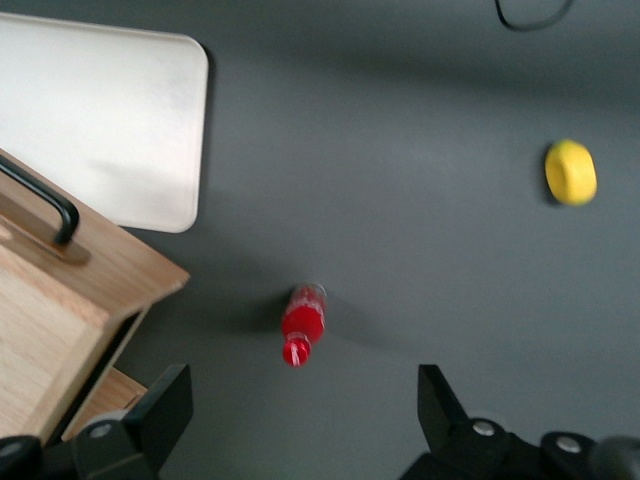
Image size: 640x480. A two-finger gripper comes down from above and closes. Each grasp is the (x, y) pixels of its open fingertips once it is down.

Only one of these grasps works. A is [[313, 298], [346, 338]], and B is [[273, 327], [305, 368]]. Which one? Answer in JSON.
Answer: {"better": "B", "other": "misses"}

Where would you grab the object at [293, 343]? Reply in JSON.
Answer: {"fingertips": [[270, 341], [325, 334]]}

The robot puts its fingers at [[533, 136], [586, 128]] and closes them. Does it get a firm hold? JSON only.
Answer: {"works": false, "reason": "misses"}

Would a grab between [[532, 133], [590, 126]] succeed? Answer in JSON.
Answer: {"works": false, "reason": "misses"}

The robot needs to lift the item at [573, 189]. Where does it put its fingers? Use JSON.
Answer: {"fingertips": [[563, 204], [571, 139]]}

